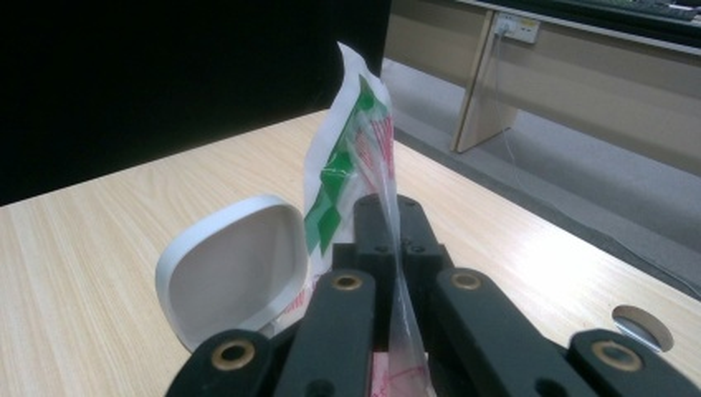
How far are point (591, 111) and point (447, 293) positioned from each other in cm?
174.0

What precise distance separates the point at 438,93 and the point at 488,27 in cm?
105.2

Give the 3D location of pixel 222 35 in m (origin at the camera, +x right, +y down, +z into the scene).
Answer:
(-0.330, -0.421, 0.924)

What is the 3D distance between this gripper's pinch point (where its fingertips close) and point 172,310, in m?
0.097

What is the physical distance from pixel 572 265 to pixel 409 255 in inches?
15.66

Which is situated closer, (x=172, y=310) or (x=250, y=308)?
(x=172, y=310)

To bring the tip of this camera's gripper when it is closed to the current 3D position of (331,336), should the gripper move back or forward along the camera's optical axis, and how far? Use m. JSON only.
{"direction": "back", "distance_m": 0.056}

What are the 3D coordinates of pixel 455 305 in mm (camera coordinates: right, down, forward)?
(18, 19, 63)

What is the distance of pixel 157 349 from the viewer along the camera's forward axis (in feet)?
0.940

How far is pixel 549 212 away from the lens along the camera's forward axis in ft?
5.447

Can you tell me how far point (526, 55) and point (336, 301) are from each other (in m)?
1.771

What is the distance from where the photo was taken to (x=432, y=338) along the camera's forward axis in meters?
0.075

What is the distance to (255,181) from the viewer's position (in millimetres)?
474

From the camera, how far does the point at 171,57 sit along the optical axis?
0.861 m

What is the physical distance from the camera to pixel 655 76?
1275mm

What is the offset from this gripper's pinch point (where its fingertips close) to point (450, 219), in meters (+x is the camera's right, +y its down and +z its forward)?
(0.115, 0.019, 0.333)

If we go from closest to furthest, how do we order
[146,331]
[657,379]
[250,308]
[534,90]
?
[657,379] < [250,308] < [146,331] < [534,90]

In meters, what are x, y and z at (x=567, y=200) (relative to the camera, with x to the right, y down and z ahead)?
(1.062, 0.011, 1.746)

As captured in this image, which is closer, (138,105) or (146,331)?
(146,331)

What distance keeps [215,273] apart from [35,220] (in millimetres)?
365

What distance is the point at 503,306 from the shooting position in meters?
0.062

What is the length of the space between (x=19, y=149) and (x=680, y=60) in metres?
1.910

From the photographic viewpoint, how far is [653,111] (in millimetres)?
1320

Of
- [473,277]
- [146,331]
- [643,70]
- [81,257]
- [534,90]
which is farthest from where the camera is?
[534,90]

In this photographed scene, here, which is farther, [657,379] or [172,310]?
[172,310]

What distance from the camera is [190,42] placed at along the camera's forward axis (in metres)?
0.878

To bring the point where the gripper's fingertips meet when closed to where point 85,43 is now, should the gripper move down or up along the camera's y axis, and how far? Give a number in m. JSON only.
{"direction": "up", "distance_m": 0.326}
